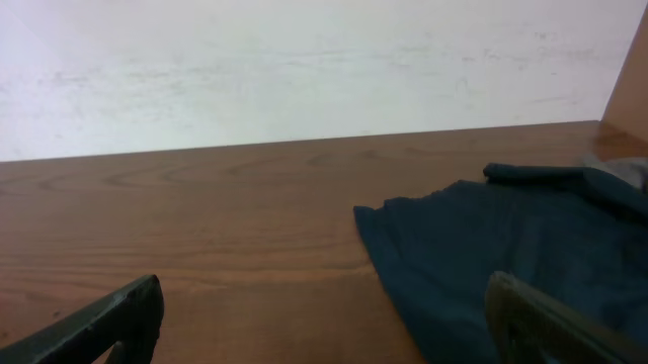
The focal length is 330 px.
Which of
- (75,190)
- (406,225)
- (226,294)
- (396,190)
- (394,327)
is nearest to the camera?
(394,327)

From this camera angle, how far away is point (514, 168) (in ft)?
1.390

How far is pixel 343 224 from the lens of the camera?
0.390 m

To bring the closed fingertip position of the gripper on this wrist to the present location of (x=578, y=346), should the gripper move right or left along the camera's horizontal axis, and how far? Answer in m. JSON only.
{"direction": "right", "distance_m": 0.049}

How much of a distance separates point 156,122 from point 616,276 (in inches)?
26.75

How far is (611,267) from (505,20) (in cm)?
42.4

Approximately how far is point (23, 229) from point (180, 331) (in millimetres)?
311

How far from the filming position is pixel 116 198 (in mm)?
475

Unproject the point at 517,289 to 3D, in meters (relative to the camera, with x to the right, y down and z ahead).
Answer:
(0.049, 0.027, 0.081)

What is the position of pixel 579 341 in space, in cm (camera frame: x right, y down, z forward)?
(4.9, 3.1, 6.2)

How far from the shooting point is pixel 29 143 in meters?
0.619

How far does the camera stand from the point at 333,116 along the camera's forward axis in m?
0.608

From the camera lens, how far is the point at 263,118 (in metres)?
0.608

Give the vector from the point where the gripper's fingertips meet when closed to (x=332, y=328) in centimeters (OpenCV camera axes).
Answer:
(1.0, 8.8, 17.8)

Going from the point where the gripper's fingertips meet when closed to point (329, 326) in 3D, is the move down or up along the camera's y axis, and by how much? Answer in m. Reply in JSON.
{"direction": "down", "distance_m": 0.087}

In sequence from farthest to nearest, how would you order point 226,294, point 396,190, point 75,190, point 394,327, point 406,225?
point 75,190, point 396,190, point 406,225, point 226,294, point 394,327

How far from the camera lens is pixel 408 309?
0.282 meters

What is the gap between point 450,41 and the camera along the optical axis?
554mm

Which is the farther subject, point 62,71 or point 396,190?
point 62,71

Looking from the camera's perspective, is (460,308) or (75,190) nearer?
(460,308)

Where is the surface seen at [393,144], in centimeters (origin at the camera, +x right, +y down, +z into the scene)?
(12.7, -6.4, 57.8)

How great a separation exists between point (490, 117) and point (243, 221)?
0.495 metres

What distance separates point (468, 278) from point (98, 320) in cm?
30.7

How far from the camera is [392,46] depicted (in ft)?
1.821

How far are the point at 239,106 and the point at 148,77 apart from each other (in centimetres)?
16.2

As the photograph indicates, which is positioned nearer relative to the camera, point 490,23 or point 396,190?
point 396,190

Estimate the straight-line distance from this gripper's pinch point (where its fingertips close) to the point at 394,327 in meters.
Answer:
0.204
